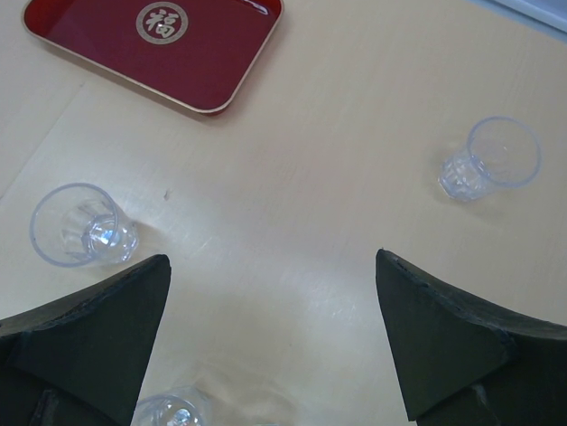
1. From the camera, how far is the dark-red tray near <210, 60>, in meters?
0.378 m
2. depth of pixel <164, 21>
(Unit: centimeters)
38.8 cm
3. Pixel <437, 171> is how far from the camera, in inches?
14.2 in
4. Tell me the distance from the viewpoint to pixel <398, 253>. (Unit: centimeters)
33.8 cm
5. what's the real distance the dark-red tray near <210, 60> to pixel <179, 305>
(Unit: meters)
0.252 m
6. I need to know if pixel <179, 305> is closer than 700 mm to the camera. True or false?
true
